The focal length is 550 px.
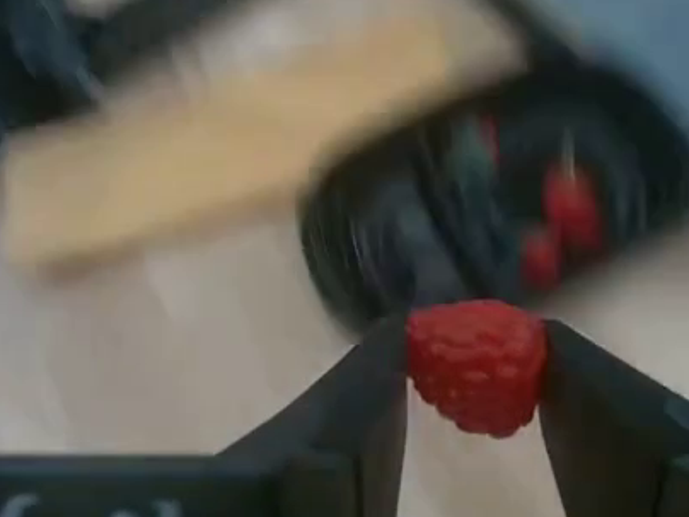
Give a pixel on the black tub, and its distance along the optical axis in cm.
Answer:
(503, 202), 35.0 cm

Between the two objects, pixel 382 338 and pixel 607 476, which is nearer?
pixel 607 476

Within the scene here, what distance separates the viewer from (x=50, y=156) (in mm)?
465

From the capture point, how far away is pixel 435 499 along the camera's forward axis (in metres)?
0.306

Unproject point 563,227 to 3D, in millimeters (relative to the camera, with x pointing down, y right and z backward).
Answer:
(-19, 137, -330)

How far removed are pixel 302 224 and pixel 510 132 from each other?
0.494 ft

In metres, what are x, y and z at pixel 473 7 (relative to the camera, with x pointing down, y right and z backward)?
(-0.199, 0.103, -0.430)

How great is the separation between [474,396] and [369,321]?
224 mm

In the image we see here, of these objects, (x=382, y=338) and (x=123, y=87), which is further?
(x=123, y=87)

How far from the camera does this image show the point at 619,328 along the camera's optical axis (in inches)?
12.25

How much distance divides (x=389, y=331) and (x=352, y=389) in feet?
0.080

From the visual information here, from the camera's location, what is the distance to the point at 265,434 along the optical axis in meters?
0.066

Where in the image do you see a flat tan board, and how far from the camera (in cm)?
[214, 151], 43.1 cm

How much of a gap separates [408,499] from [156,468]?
30.5cm

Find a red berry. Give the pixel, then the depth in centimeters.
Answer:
[476,364], 9.3 centimeters

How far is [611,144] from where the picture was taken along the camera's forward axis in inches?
13.33

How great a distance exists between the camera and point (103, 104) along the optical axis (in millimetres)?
493

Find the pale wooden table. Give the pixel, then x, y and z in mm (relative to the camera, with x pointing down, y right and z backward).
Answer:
(196, 364), at (71, -97, -384)

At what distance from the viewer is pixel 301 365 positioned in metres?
0.362

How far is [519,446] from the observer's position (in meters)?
0.303

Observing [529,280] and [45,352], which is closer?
[529,280]
